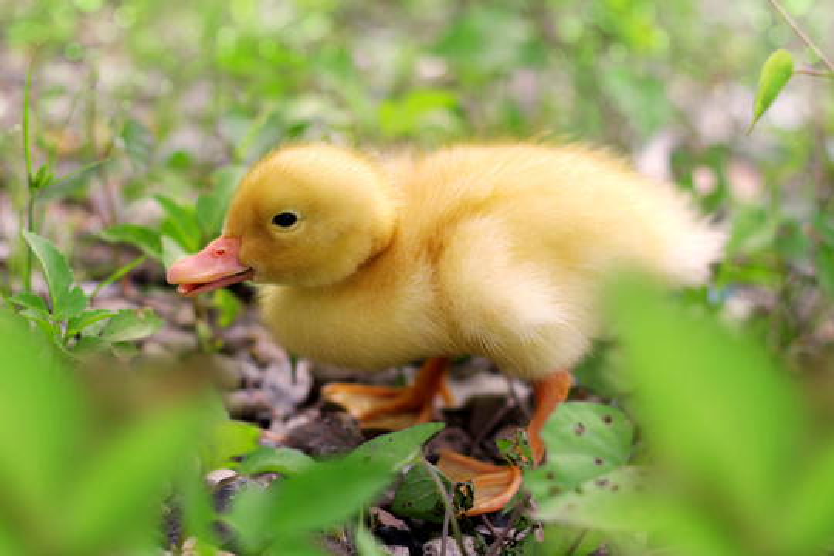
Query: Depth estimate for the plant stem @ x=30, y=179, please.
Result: 0.323 m
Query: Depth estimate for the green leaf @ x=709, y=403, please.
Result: 0.200 m
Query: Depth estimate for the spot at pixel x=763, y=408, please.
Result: 0.200 m
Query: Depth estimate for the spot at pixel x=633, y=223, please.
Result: 0.349 m
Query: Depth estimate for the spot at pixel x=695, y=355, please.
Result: 0.200 m
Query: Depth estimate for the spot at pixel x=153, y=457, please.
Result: 0.202 m
